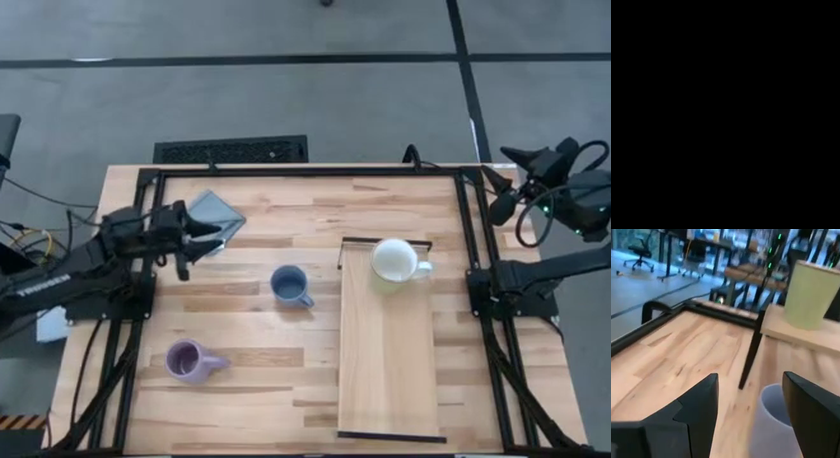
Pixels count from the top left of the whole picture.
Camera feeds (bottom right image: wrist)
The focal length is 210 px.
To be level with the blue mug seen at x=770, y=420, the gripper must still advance 11.2 cm.
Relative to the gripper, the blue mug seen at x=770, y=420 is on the right.
